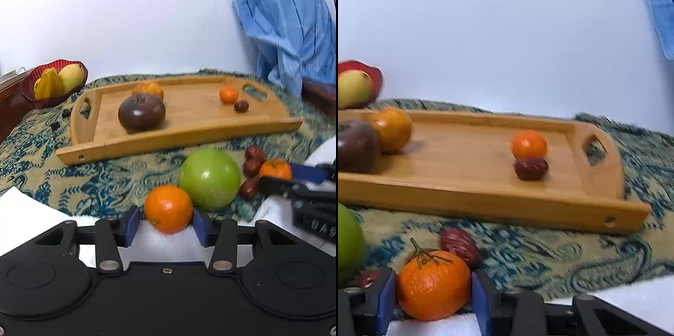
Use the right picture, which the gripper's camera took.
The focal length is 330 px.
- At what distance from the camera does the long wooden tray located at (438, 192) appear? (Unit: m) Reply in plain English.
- Measured from the camera, the long wooden tray located at (438, 192) is 0.233m away.
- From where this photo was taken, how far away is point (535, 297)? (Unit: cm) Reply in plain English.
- Point (535, 297) has a depth from the camera of 9.5cm.
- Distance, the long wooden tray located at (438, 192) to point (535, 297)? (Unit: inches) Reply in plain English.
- From the long wooden tray located at (438, 192) to point (535, 297) it is 6.0in.
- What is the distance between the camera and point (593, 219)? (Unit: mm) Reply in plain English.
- Looking through the camera, point (593, 219) is about 232mm away.
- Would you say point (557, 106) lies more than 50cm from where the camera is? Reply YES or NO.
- YES
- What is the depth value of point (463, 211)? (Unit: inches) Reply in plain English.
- The depth of point (463, 211) is 9.5in.
